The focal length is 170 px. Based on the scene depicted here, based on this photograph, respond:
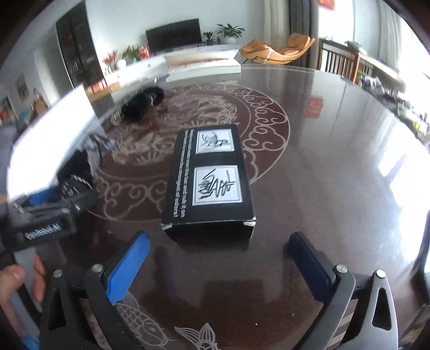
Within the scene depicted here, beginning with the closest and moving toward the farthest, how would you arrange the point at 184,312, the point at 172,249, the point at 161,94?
the point at 184,312, the point at 172,249, the point at 161,94

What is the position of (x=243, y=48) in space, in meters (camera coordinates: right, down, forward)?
(0.322, -1.656, 1.521)

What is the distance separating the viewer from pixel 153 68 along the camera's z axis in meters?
2.070

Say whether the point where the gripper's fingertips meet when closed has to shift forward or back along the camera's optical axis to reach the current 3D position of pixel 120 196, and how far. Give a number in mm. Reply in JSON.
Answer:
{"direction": "forward", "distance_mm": 25}

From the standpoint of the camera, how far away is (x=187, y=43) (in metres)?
1.924

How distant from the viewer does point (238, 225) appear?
0.097m

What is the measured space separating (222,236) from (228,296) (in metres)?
0.044

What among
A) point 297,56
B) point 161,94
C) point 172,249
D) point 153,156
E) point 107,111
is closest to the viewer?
point 172,249

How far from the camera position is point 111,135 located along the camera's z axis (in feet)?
0.773

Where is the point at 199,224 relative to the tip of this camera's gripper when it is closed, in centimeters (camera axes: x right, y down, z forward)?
(-1.2, -1.3, -3.3)

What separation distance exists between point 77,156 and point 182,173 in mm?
147

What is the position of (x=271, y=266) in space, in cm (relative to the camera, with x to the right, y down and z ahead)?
(3.9, 6.0, 10.5)

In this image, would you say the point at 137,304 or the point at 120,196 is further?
the point at 120,196

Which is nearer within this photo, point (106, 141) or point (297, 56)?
point (106, 141)

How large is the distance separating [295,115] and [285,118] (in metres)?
0.027

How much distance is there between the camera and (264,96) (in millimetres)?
266

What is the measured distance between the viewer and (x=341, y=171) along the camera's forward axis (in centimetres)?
15.0

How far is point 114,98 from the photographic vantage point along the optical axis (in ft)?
1.264

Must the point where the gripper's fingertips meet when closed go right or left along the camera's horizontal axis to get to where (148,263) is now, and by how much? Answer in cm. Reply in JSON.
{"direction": "left", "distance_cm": 5.5}

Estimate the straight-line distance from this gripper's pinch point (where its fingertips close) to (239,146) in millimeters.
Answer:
70

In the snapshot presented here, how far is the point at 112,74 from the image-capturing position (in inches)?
77.51

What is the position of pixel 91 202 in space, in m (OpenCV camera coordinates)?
(-0.128, 0.019, 0.134)

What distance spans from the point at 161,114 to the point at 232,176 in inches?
8.19

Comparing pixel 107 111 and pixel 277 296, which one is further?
pixel 107 111

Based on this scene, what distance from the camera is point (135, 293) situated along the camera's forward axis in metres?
0.097

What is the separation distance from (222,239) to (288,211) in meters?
0.059

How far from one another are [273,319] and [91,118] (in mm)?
501
